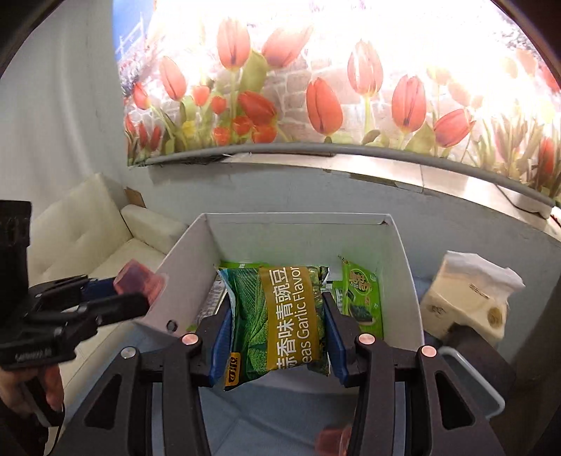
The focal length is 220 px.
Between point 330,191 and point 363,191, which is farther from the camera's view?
point 330,191

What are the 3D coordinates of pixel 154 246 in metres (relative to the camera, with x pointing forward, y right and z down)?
(0.919, -0.586, 0.020)

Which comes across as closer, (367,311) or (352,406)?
(352,406)

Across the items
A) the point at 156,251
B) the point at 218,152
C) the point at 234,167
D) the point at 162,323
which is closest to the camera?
the point at 162,323

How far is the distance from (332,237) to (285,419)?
25.3cm

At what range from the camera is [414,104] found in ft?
0.759

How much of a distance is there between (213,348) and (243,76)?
1.417ft

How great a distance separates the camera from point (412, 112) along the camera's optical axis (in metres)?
0.242

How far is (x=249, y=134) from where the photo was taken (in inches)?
15.61

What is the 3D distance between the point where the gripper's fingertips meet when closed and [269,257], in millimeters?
228

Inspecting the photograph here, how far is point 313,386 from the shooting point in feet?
0.709

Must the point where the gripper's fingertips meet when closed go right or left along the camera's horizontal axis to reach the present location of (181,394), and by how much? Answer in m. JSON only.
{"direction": "left", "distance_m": 0.029}

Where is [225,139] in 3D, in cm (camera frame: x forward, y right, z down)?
(42.6, -11.2, -22.4)

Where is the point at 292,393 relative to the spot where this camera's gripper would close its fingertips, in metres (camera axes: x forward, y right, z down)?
(0.082, 0.018, 0.145)

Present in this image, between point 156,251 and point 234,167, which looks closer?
point 234,167

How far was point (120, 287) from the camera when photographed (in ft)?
0.427

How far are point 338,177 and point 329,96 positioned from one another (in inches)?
6.15

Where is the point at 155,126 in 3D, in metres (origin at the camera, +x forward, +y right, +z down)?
(0.493, -0.357, -0.339)

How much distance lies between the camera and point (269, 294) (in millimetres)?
101

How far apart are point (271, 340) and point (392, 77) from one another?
14.35 inches

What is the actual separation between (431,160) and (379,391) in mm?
366

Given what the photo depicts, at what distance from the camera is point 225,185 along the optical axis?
1.862 ft

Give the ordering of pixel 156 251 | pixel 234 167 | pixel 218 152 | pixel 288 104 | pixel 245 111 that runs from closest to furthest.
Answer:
pixel 288 104, pixel 245 111, pixel 218 152, pixel 234 167, pixel 156 251

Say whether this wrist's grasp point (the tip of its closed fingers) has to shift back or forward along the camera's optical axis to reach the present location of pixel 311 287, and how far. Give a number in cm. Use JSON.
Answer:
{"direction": "back", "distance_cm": 2.8}

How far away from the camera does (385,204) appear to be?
14.27 inches

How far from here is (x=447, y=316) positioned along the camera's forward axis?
19.4 cm

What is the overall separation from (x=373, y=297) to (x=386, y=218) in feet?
0.376
